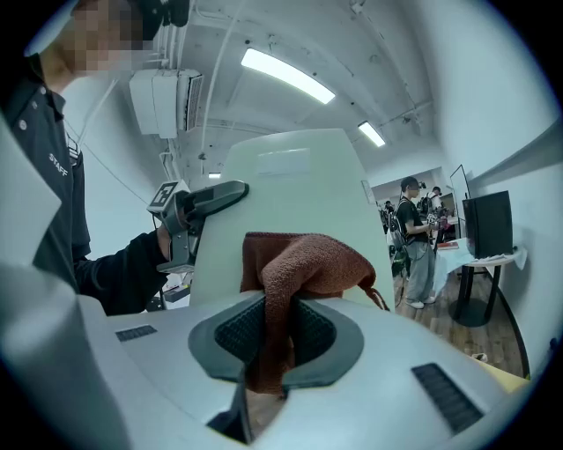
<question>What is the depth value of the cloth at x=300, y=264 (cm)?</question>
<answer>It's 9.0 centimetres away.</answer>
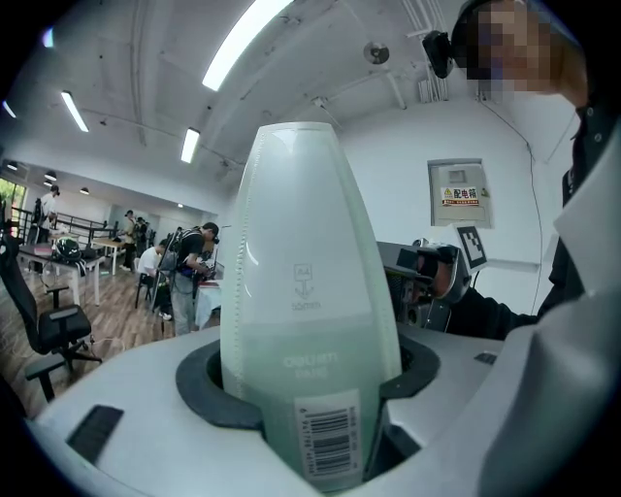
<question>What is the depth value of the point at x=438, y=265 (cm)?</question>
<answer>It's 13.4 centimetres away.</answer>
